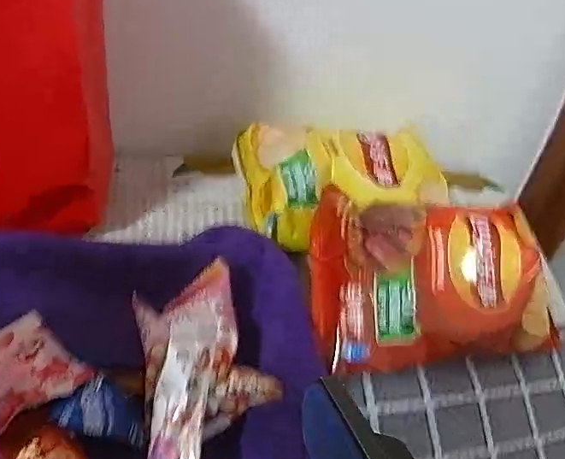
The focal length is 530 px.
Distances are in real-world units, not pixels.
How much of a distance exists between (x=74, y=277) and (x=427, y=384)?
0.241 m

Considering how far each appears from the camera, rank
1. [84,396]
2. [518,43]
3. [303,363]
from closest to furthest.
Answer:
[84,396] < [303,363] < [518,43]

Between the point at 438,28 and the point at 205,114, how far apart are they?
0.218m

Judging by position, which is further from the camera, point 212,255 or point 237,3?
point 237,3

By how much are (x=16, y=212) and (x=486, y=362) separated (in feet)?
1.128

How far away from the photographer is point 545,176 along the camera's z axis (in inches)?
21.58

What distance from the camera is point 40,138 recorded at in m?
0.281

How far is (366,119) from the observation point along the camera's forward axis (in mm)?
474

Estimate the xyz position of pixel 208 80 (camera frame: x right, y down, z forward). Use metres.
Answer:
(-0.057, -0.121, 0.413)

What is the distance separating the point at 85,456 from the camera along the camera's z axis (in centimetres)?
23.8

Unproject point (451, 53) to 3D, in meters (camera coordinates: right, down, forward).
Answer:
(0.159, -0.154, 0.439)

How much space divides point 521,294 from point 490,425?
0.291 ft

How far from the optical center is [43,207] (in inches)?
12.65

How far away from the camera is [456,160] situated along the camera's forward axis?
53.4 cm

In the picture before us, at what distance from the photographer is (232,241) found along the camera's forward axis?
33.7cm

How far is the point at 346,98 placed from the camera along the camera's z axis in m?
0.454

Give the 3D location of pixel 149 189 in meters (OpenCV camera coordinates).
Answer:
(-0.106, -0.032, 0.410)

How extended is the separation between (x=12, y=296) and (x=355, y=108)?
1.067ft

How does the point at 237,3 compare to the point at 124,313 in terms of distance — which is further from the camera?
the point at 237,3

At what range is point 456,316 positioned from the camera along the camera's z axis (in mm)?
324

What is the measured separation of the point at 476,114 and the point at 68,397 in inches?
17.42

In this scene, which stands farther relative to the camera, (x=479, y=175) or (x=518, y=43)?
(x=479, y=175)

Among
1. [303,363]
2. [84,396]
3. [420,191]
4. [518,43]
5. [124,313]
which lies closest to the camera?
[84,396]
